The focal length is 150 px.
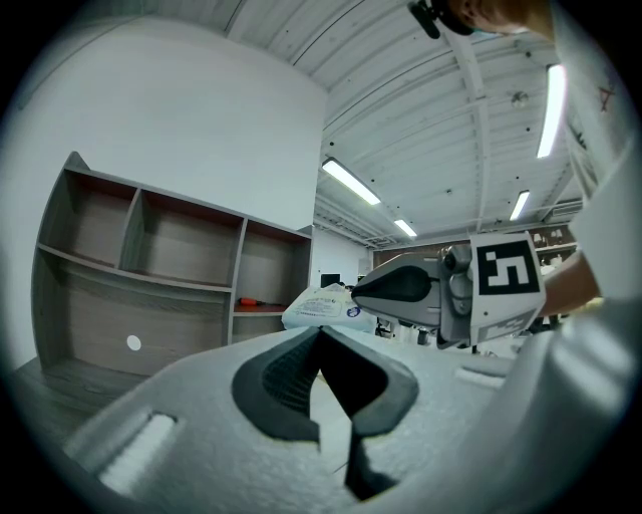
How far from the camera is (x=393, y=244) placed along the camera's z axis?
5066 mm

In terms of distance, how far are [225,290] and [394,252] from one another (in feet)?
18.016

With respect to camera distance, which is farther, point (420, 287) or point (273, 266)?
point (273, 266)

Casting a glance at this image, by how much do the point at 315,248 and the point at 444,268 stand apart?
394.6 centimetres

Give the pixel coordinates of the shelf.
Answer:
[150,270]

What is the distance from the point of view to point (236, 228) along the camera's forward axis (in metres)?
0.489

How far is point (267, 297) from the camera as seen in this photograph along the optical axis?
1.825ft

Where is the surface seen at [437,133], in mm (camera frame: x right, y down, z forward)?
(1434, -1478, 1269)

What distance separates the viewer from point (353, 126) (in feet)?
4.801

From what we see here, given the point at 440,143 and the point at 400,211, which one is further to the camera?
the point at 400,211

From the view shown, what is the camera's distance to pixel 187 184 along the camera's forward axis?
0.386m

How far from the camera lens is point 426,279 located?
150mm

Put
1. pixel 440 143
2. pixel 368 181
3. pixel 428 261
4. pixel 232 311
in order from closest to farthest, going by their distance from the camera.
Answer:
pixel 428 261 → pixel 232 311 → pixel 440 143 → pixel 368 181

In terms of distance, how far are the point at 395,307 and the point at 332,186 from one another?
2791 mm

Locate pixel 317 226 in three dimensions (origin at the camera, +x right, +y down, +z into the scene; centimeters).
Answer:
(-8.6, -76.1, 416.7)

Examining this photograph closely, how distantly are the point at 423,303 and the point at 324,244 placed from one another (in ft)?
13.646

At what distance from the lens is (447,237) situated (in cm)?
379.3

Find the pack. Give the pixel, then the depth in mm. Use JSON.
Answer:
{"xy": [324, 307], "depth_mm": 187}

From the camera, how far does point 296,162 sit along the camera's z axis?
2.335 ft
